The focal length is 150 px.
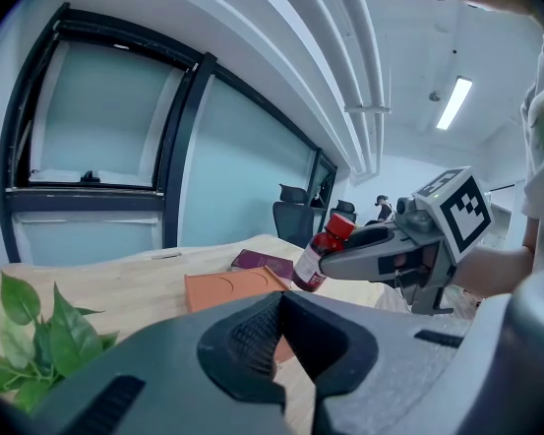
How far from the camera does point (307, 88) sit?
3.148 ft

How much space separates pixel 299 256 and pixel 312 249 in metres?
0.656

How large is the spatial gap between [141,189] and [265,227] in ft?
3.815

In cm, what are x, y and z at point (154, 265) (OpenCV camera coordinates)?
(-41.2, 16.6, 43.6)

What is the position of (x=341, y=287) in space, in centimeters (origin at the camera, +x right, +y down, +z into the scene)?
(29.0, 29.5, 55.0)

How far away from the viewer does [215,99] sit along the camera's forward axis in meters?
0.819

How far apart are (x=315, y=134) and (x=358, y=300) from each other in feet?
5.487

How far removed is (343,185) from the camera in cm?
265.3

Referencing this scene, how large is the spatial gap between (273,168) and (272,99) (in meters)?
0.630

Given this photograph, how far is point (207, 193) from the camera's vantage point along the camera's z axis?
100.7cm

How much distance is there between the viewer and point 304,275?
17.0 centimetres

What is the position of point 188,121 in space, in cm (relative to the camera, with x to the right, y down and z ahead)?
(-45.2, -51.5, 66.6)

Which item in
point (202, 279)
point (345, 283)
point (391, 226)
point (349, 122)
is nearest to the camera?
point (391, 226)

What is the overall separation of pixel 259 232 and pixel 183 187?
887 millimetres

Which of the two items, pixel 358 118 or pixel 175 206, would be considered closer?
pixel 175 206

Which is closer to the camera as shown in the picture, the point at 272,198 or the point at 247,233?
the point at 247,233

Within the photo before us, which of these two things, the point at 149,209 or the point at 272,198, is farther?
the point at 272,198

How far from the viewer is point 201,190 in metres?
0.966

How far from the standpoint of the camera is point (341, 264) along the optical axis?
0.452 ft

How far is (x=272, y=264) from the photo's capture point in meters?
0.559

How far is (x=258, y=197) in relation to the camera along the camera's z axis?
4.600 ft

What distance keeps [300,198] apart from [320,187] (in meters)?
1.545

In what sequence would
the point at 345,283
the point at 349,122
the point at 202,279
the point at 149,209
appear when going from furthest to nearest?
the point at 349,122, the point at 149,209, the point at 345,283, the point at 202,279
